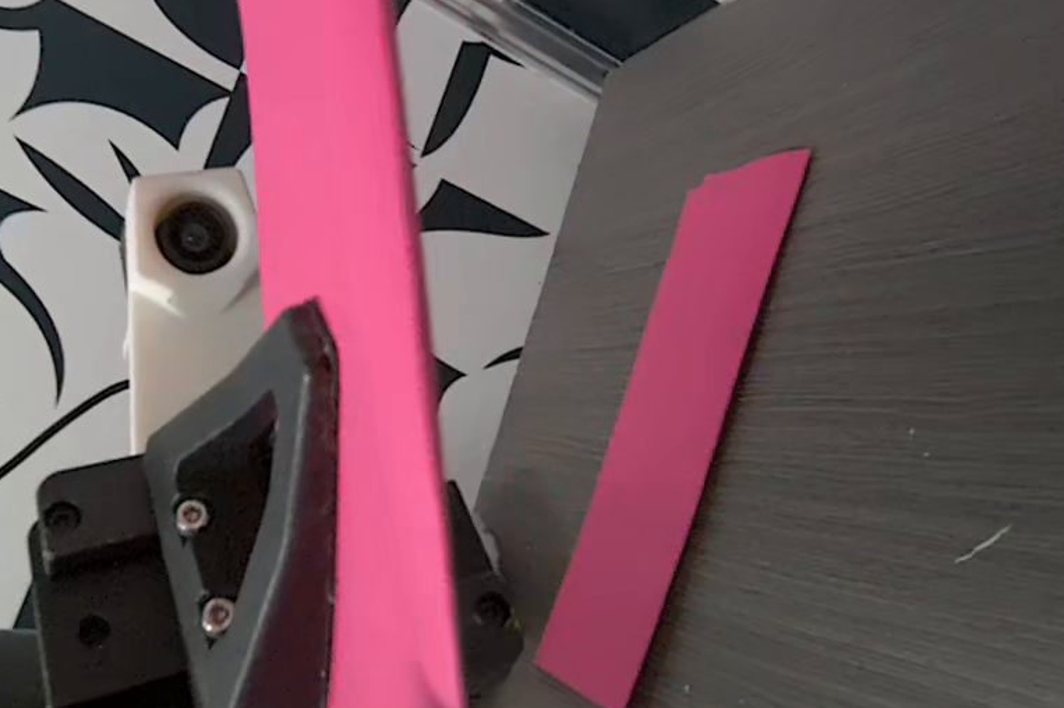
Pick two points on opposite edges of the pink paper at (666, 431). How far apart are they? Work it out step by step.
Actual size ~ 30.7 cm
Edges: (581, 692), (754, 162)
Size in pixels = sqrt((754 - 581)**2 + (692 - 162)**2) = 558 px
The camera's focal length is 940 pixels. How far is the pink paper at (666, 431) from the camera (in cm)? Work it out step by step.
Distance from the camera = focal length * actual size / size in pixels = 940 * 30.7 / 558 = 51.7 cm
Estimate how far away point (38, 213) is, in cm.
69.7
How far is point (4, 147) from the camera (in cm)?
69.2
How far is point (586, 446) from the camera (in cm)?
62.8
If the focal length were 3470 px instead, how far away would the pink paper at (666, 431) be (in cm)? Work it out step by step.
Distance from the camera = focal length * actual size / size in pixels = 3470 * 30.7 / 558 = 190.9 cm
